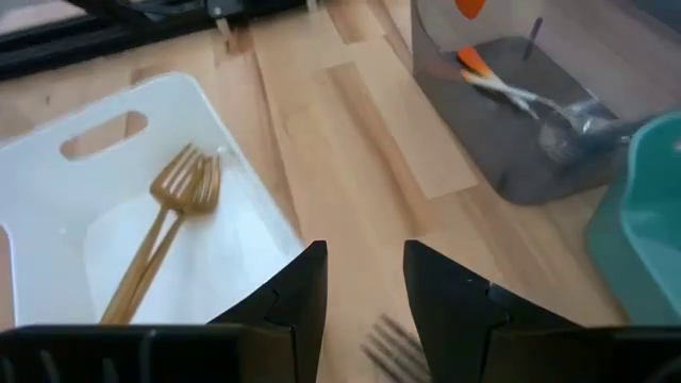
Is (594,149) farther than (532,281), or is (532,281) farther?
(594,149)

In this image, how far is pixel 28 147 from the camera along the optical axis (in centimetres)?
21.3

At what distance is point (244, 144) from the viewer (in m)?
0.297

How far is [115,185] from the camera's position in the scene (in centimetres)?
26.0

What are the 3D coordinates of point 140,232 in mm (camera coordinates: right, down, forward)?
(-145, 28, 253)

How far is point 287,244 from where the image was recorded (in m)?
0.234

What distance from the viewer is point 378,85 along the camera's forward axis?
1.057 ft

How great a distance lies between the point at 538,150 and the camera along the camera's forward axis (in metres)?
0.258

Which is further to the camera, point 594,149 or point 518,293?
point 594,149

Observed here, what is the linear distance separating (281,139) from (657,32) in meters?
0.367

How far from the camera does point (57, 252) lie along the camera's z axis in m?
0.226

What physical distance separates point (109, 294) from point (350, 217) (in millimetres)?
171

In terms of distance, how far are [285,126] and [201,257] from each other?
0.133m

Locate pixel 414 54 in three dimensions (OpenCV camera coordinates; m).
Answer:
(0.070, -0.127, 0.314)

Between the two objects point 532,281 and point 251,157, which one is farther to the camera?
point 251,157

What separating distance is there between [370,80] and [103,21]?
0.318m

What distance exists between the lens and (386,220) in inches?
9.58

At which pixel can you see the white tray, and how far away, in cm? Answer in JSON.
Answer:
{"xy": [229, 228], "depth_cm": 24.9}
